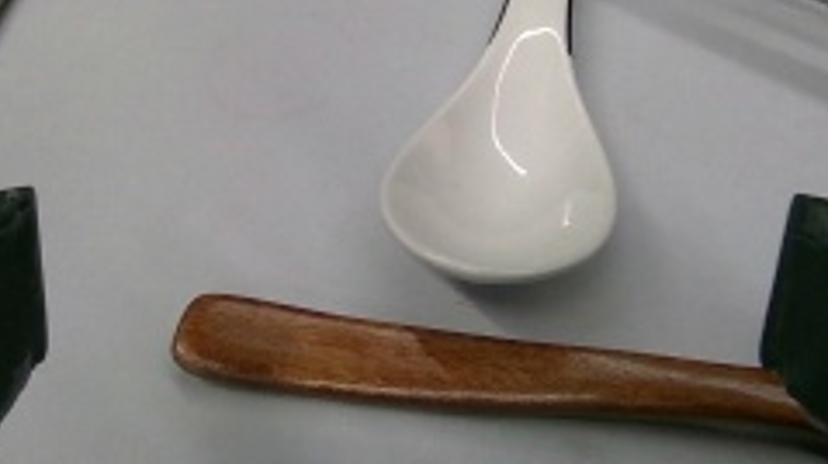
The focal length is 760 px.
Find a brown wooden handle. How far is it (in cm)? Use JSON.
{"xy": [251, 341], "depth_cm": 13.7}
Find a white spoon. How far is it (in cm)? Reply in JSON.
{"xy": [497, 185], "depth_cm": 14.4}
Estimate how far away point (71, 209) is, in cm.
17.2
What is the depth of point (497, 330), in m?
0.137
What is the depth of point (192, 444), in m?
0.132
